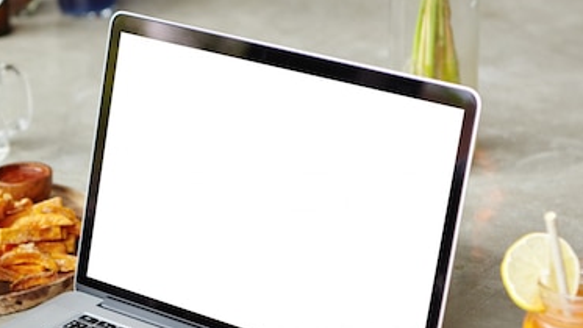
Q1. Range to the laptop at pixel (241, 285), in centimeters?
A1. 161.8 centimeters

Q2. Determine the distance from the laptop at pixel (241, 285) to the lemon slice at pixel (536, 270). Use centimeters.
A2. 24.2 centimeters

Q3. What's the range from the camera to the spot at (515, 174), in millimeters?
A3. 2053 millimeters

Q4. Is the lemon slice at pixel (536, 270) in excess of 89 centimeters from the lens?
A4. Yes

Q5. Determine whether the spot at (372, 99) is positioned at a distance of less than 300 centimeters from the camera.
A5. Yes

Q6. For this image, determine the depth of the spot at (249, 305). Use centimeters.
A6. 161.2 centimeters

